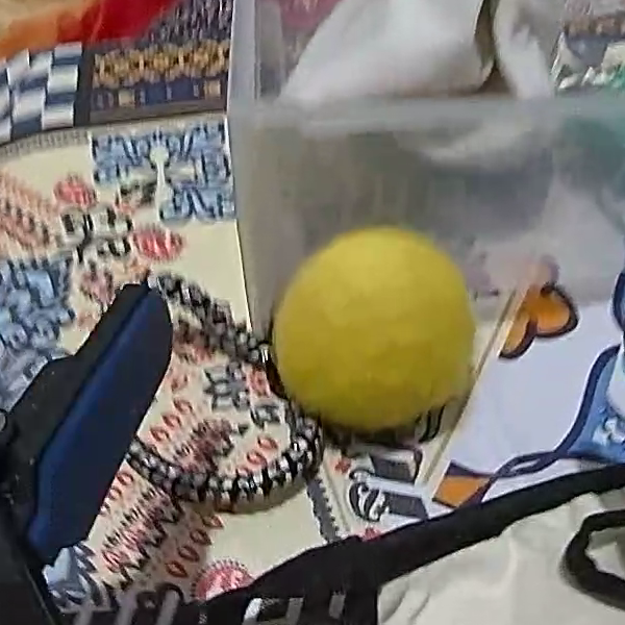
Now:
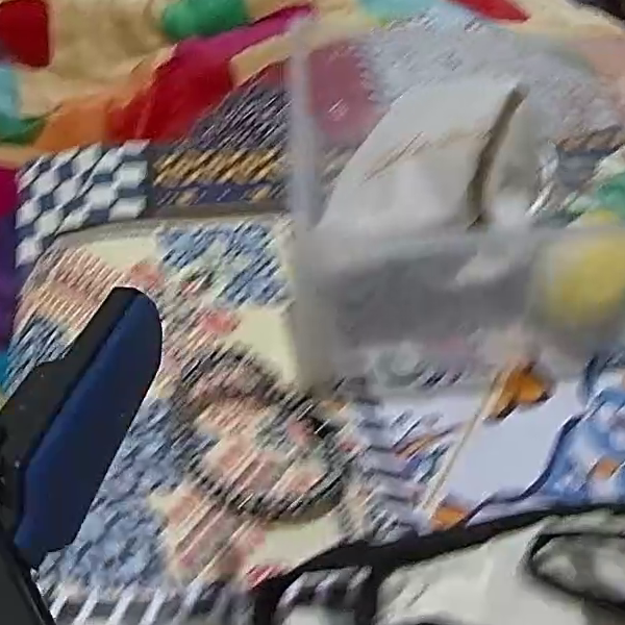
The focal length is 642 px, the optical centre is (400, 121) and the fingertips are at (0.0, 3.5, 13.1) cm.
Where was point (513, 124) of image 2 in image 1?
out of view
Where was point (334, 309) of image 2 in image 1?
[297, 215]
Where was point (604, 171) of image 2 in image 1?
[615, 57]
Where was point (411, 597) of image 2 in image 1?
[413, 611]
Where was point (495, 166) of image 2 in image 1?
[505, 4]
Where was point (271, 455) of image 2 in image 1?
[222, 418]
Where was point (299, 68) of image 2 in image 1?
out of view
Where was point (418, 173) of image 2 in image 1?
out of view
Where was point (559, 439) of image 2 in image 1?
[592, 378]
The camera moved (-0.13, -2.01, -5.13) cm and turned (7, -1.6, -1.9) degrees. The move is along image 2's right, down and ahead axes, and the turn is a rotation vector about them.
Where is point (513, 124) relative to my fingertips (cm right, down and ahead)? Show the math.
In image 1: out of view, so can't triangulate
Estimated depth ≈ 23.5 cm
Right of the camera = (x − centre x) × depth / focal length = (513 − 400) × 23.5 / 642 = 4.1 cm
Down from the camera = (y − centre y) × depth / focal length = (124 − 121) × 23.5 / 642 = 0.1 cm
From the fingertips = (right, down, depth) − fingertips = (4.1, 0.1, 23.5) − (0.0, 3.5, 13.1) = (4.1, -3.4, 10.4) cm
If I closed now, would that point be between the fingertips? no
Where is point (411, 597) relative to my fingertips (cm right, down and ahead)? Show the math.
In image 1: (413, 611)
Lens distortion: too large to triangulate
Estimated depth ≈ 14.2 cm
Right of the camera ≈ 0.3 cm
Down from the camera ≈ 13.2 cm
From the fingertips = (right, down, depth) − fingertips = (0.3, 13.2, 14.2) − (0.0, 3.5, 13.1) = (0.3, 9.7, 1.1) cm
If I closed now, would that point be between the fingertips? no
